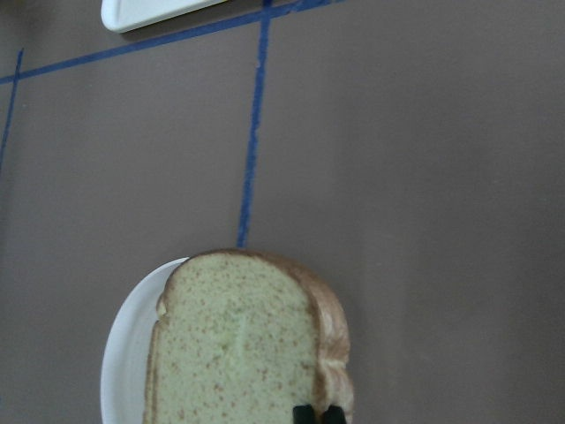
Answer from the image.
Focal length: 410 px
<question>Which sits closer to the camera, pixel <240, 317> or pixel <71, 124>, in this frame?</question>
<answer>Pixel <240, 317></answer>
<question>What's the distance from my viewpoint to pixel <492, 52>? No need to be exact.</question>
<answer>Approx. 26 cm</answer>
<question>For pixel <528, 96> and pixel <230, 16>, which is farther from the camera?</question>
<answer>Pixel <230, 16></answer>
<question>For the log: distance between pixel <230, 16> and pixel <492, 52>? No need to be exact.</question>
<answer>Approx. 23 cm</answer>
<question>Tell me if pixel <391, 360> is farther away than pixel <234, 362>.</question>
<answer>Yep</answer>
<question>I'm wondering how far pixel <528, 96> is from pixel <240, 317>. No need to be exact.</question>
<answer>Approx. 21 cm</answer>
